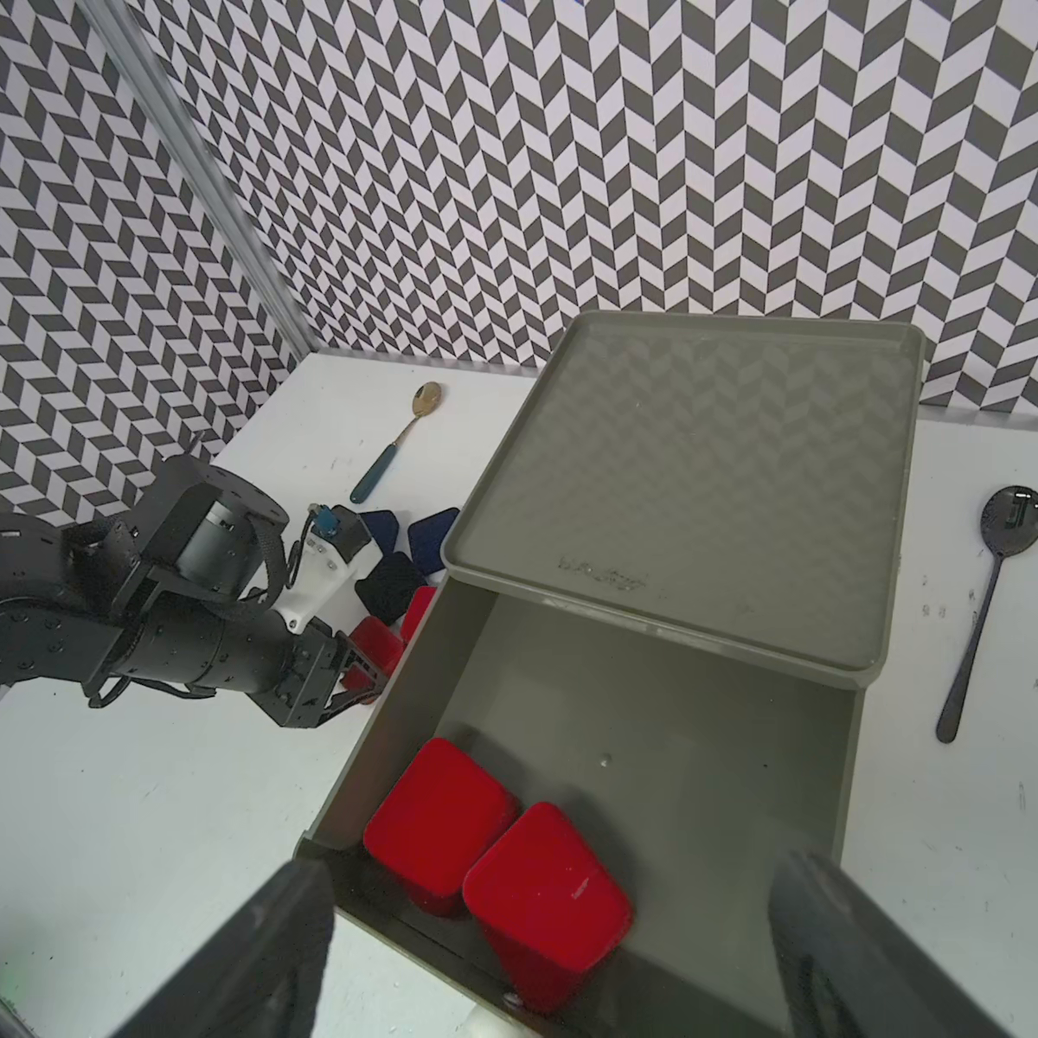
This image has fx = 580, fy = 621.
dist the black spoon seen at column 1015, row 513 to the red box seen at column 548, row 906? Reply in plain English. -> It comes to 17.3 in.
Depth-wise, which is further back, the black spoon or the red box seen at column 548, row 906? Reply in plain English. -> The farther one is the black spoon.
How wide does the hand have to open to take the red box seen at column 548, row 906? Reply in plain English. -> Around 2.1 in across.
